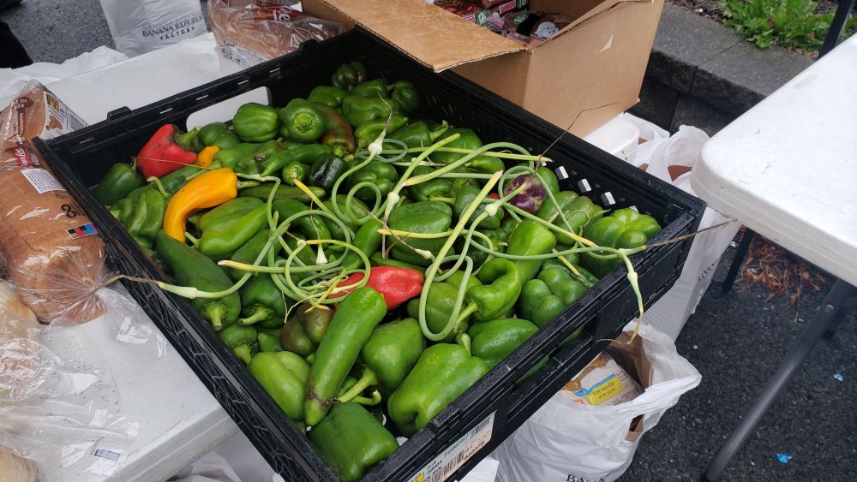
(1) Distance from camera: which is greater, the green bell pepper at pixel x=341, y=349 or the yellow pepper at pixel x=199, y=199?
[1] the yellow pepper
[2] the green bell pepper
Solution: 1
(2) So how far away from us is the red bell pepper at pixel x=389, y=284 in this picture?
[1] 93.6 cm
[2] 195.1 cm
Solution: 1
